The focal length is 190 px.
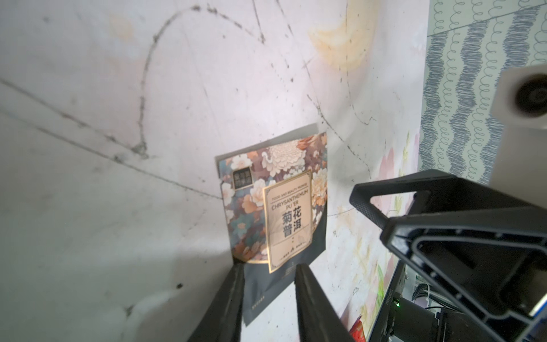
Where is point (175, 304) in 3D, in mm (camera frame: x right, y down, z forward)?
(-38, 52, 77)

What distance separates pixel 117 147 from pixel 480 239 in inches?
6.21

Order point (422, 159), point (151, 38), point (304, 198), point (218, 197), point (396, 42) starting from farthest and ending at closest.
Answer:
point (422, 159), point (396, 42), point (304, 198), point (218, 197), point (151, 38)

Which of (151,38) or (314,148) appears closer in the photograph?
(151,38)

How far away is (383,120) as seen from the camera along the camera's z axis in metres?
0.233

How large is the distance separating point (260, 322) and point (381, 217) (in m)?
0.108

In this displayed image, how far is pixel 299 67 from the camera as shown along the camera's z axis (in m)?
0.113

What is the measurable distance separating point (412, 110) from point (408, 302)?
1.063 ft

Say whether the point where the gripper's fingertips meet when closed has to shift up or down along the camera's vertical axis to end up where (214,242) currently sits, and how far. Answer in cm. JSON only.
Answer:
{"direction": "up", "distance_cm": 1.9}

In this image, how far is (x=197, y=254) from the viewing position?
8.1 centimetres

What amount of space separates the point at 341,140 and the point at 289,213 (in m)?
0.080

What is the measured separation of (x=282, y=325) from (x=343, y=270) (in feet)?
0.311

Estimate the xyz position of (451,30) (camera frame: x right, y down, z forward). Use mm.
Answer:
(374, -261, 393)

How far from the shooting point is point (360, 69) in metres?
0.173

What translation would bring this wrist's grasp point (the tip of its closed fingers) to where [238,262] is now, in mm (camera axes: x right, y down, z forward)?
(-16, -5, 2)

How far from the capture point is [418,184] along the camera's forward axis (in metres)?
0.143

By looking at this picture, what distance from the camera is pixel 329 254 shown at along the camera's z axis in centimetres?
17.0

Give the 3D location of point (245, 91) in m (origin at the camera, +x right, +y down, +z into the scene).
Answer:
(-0.011, -0.032, 0.089)

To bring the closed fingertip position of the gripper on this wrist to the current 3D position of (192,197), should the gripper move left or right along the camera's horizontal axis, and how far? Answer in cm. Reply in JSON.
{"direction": "left", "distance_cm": 3.1}

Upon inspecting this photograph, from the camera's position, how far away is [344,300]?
0.210 meters

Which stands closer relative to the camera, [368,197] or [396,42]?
[368,197]

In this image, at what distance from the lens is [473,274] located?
11.1 cm

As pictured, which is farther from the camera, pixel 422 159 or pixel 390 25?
pixel 422 159

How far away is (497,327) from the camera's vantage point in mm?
98

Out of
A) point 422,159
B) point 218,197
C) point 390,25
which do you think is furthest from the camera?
point 422,159

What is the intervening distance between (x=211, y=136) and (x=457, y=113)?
0.578m

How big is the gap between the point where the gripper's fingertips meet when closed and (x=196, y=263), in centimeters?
3.6
